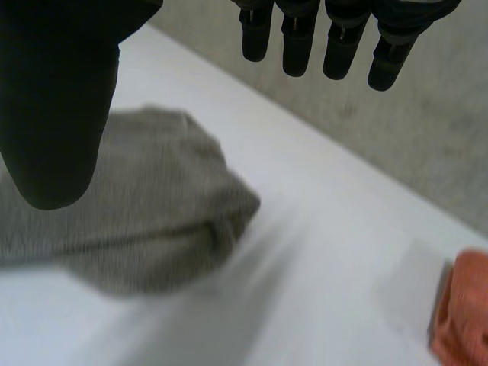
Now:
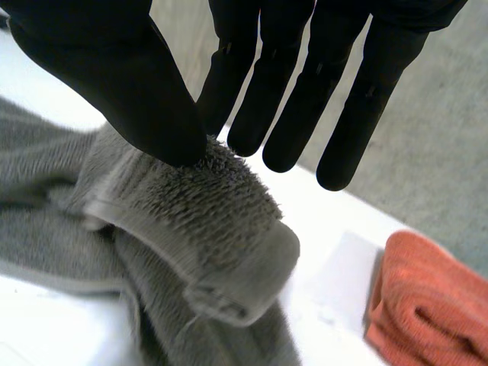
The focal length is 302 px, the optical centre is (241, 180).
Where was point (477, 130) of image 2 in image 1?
out of view
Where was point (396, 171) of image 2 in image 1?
[474, 178]
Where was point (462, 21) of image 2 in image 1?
out of view
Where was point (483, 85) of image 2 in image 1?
out of view
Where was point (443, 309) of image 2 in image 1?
out of view
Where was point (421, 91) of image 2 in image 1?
out of view
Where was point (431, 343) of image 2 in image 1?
out of view
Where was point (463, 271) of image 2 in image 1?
out of view
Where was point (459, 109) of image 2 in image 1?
out of view
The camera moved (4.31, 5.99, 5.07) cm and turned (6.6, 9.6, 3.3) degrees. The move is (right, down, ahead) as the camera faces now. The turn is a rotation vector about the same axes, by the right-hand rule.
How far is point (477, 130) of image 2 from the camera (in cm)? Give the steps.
Same point in image 1: out of view, so can't triangulate
Depth ≈ 51.2 cm
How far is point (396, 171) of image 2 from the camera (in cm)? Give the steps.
Same point in image 1: (474, 178)
Lens distortion: small
With the camera's turn undone = (474, 178) rotated by (-6.6, -9.6, -3.3) degrees = (403, 201)
Disparity in y = 201 − 171 = 30 px
Pixels from centre = 201 − 180 = 21 px
Depth = (focal length × move down − pixels from centre × move ahead) / disparity = (302 × 5.99 − 21 × 5.07) / 30 = (1808.98 − 106.47) / 30 = 1702.51 / 30 = 56.8 cm
